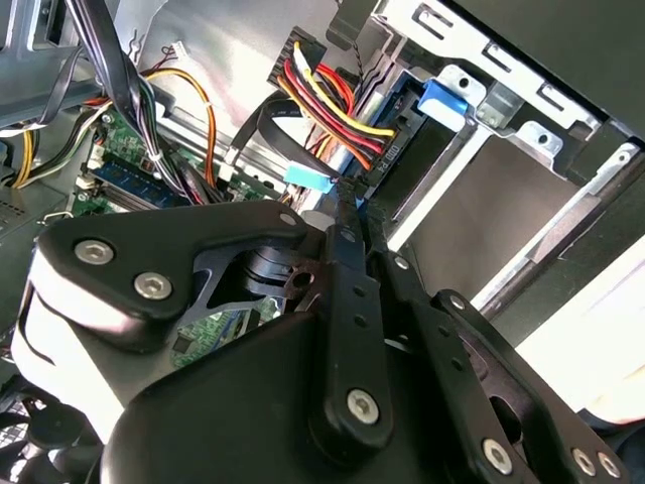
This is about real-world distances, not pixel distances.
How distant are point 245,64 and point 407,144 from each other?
181 mm

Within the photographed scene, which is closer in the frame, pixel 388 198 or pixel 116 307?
pixel 116 307

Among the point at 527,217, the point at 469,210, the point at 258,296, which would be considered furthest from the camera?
the point at 469,210

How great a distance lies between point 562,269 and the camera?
0.147 m

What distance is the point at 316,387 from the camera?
0.067 meters

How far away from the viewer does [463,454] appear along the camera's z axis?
64 mm

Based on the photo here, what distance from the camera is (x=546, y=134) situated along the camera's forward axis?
0.458 feet

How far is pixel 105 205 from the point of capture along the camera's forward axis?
1.063 ft

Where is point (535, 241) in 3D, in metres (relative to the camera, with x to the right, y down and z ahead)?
(0.081, 0.001, 0.151)

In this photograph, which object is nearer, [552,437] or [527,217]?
[552,437]

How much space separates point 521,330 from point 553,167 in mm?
65

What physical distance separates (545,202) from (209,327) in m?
0.304

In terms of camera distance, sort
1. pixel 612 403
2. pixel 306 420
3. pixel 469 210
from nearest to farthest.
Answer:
1. pixel 306 420
2. pixel 469 210
3. pixel 612 403

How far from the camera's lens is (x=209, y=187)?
254 mm

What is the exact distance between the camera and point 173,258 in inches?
3.14

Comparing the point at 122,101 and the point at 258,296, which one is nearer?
the point at 258,296

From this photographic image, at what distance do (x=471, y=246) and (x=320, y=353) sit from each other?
7.04 inches

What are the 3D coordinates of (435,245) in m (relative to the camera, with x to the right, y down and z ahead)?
(0.078, 0.004, 0.272)

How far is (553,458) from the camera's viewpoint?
7.9 centimetres

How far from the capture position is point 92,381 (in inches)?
2.60

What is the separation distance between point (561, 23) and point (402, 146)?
57 mm

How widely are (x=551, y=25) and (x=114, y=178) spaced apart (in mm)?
275

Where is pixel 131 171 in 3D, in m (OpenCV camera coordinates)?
(-0.143, -0.051, 0.301)
